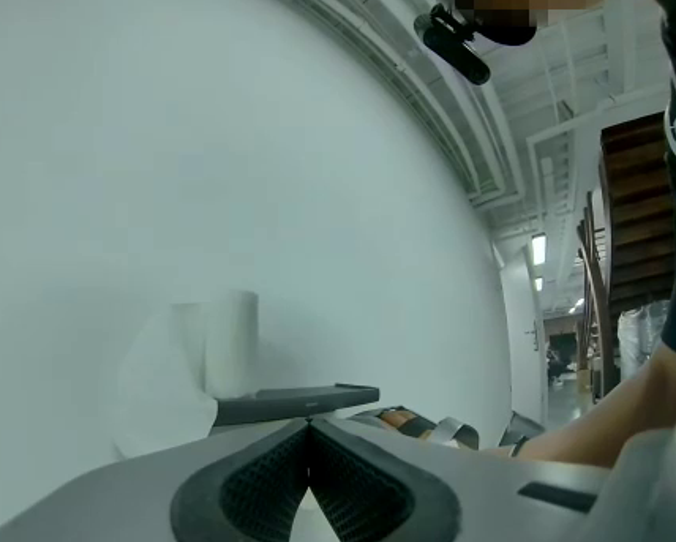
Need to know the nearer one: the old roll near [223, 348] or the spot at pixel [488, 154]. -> the old roll near [223, 348]
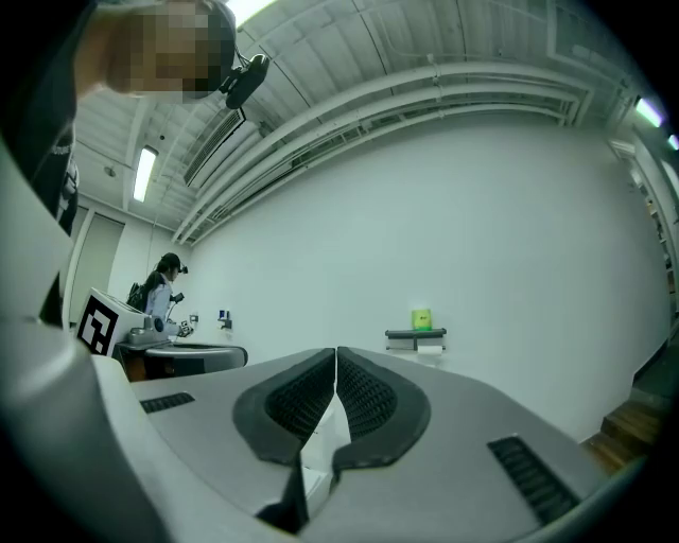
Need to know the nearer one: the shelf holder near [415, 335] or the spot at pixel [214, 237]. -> the shelf holder near [415, 335]
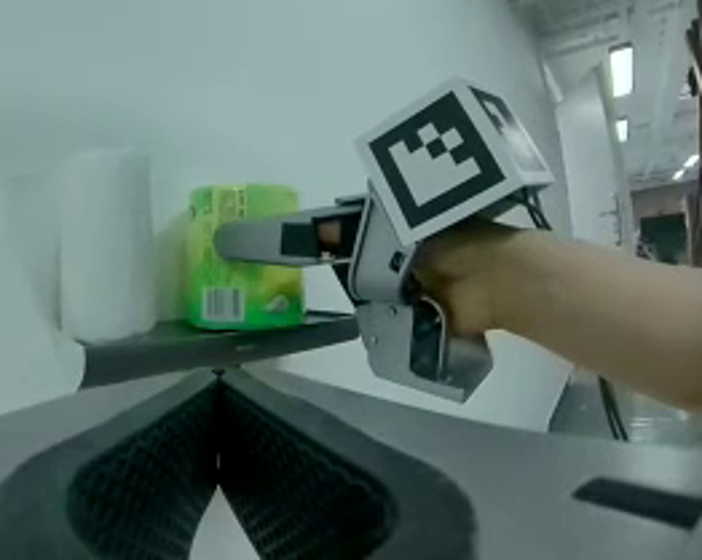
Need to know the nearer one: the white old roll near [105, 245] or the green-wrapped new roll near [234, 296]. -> the white old roll
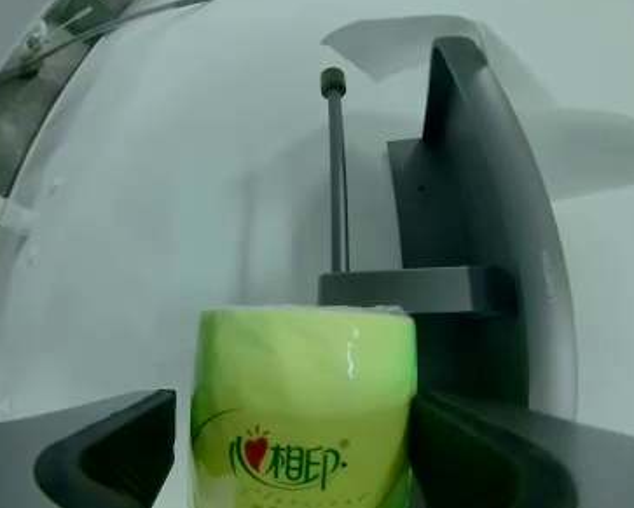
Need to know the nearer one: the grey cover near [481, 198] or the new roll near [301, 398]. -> the new roll
